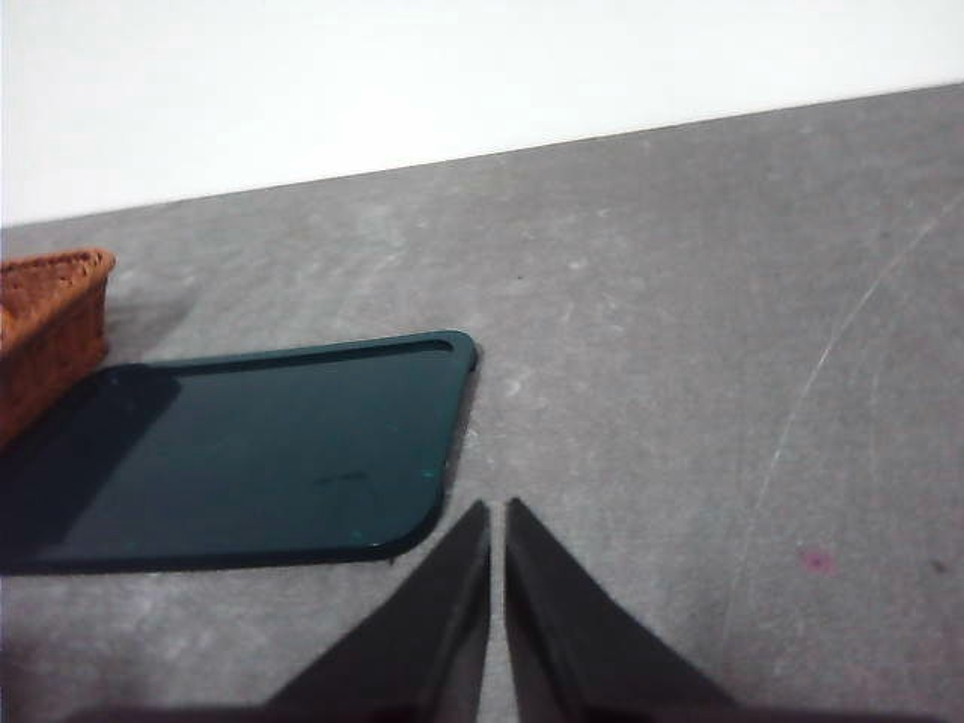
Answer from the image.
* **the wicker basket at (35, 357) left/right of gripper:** left
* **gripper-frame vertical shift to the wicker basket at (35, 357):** down: 7.7 centimeters
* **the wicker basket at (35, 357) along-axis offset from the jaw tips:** 28.3 centimeters
